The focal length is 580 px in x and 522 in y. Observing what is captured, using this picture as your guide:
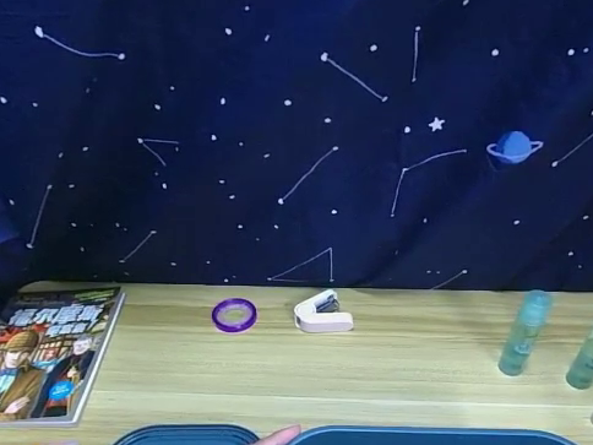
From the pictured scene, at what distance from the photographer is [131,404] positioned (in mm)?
600

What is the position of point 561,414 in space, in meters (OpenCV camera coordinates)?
(0.272, 0.217, 0.555)

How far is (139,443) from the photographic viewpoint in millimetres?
548

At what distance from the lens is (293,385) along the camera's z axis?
60.9 centimetres

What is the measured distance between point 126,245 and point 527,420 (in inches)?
19.19

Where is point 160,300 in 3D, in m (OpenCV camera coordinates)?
(-0.173, 0.111, 0.732)

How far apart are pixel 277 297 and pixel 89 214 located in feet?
0.791

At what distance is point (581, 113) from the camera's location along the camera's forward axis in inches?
19.92

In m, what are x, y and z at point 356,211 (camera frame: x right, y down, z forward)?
(0.065, -0.012, 0.630)

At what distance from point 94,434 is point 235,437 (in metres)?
0.143

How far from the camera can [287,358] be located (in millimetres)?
640

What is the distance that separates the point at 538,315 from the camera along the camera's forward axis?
21.38 inches

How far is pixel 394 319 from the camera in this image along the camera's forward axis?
0.681 m

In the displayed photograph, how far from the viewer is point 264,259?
692mm

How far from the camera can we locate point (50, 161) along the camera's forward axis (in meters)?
0.546
